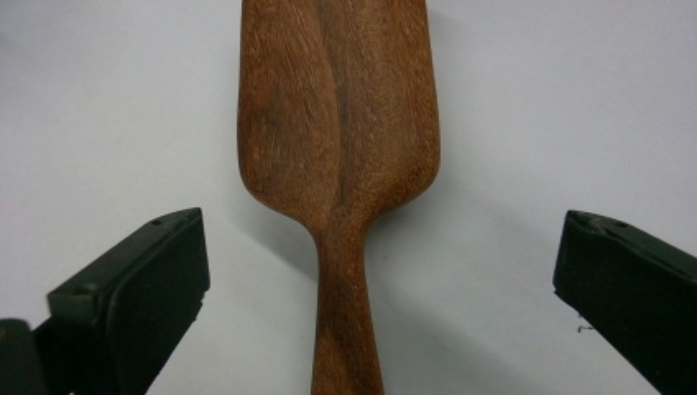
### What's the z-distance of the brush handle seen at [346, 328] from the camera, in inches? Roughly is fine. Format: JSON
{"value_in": 5}

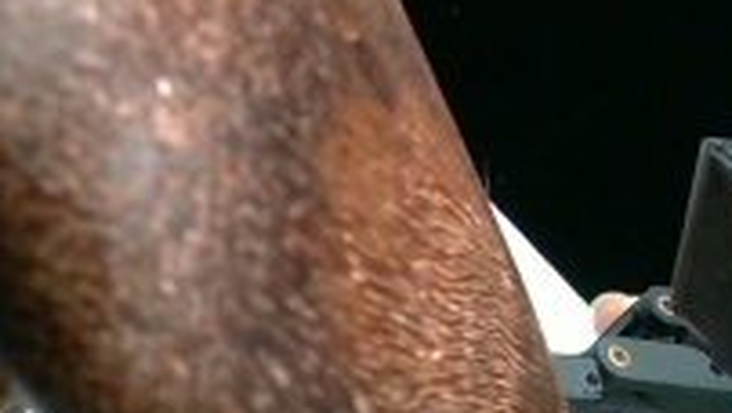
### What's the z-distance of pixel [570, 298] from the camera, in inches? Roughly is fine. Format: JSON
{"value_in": 21}

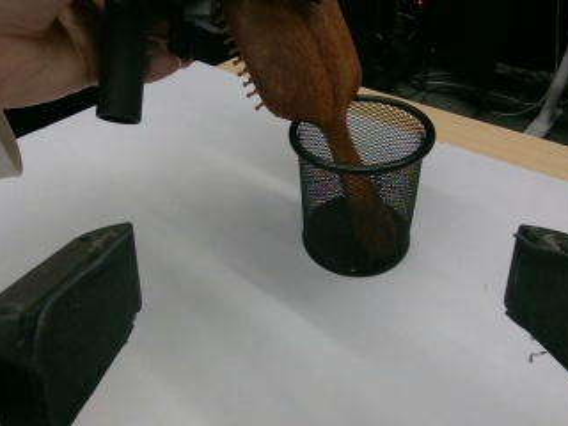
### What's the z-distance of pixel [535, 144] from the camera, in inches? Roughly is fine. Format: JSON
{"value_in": 16}

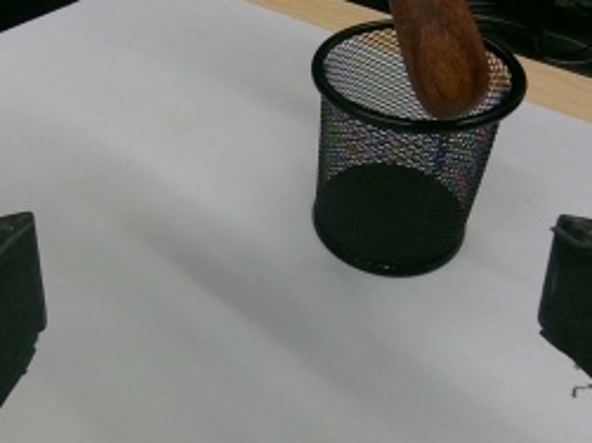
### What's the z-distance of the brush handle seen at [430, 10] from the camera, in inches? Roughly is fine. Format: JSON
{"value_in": 7}

